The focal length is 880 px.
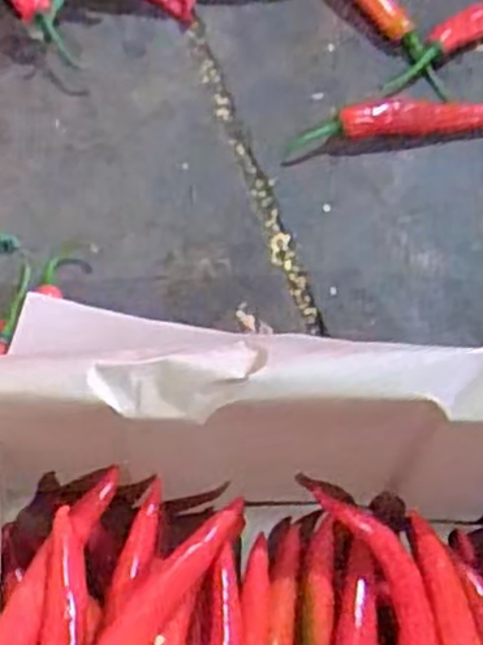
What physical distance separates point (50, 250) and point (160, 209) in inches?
2.71

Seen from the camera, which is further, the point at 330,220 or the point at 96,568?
the point at 330,220

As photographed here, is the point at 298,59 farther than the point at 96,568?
Yes

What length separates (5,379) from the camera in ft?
1.074

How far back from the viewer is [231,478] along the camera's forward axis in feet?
1.260

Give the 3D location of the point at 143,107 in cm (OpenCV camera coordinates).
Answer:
(-6.1, -13.1, 55.0)

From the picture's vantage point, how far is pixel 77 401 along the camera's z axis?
327 millimetres

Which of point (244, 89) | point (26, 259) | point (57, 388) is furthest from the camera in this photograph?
point (244, 89)

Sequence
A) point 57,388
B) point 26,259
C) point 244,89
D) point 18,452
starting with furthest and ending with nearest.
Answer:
point 244,89 → point 26,259 → point 18,452 → point 57,388

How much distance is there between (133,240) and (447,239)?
180mm

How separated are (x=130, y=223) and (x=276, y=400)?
0.218 m

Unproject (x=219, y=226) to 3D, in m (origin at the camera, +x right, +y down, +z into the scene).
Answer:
(-0.013, -0.055, 0.516)

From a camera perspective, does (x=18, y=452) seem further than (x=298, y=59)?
No

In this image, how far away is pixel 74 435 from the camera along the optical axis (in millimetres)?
348

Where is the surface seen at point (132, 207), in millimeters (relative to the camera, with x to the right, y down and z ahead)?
(-64, -66, 519)

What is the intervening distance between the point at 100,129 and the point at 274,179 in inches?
4.34

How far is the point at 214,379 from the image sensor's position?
0.327m

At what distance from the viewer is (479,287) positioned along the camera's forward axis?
50.3cm

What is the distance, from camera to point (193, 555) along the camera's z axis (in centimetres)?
35.7

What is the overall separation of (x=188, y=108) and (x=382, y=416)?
286 millimetres

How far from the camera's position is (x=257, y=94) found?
55.8cm

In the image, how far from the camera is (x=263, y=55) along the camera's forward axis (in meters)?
0.571

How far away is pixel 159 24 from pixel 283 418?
335 mm
